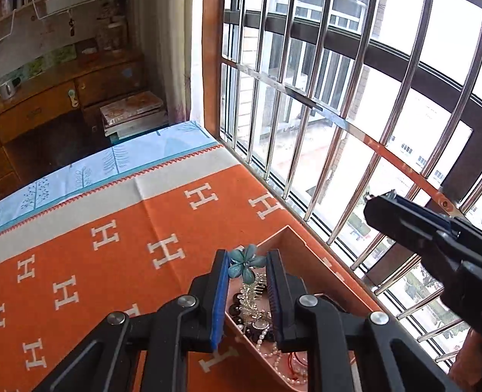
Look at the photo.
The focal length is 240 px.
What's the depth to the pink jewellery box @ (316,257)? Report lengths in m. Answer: 0.27 metres
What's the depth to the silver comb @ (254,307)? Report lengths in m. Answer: 0.25 metres
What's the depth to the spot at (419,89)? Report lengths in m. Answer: 0.32 metres
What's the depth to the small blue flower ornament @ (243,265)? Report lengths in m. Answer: 0.12 metres
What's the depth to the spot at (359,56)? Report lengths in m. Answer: 0.40 metres
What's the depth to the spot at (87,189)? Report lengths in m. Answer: 0.39 metres
